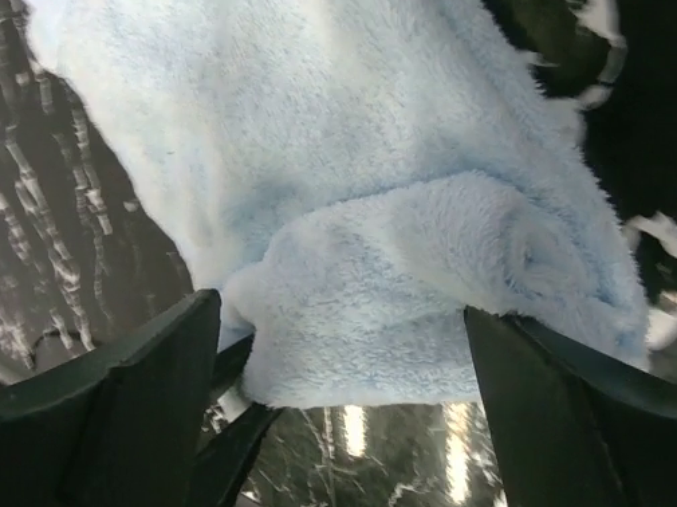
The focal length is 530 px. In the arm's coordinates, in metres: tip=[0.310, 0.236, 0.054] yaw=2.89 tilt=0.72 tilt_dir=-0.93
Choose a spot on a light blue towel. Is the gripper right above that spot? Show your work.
Light blue towel: pixel (306, 91)
Where the gripper would land: (349, 297)
Offset right in the image ≈ -0.028 m
Offset up in the image ≈ 0.053 m
Image right, in the arm's axes = (cos(yaw), sin(yaw)) = (cos(2.89), sin(2.89)) = (-0.969, 0.249)
Image up, in the arm's axes = (-sin(yaw), cos(yaw)) = (-0.249, -0.969)
Move = offset right · image right + offset up · image up = -0.028 · (-0.969, 0.249) + 0.053 · (-0.249, -0.969) = (0.014, -0.058) m
New position = tip + move = (0.310, 0.236) + (0.014, -0.058) = (0.324, 0.178) m
Length of the move = √(0.014² + (-0.058)²) = 0.060 m
Lined up (within 0.02 m)? 0.060 ≥ 0.02, so no
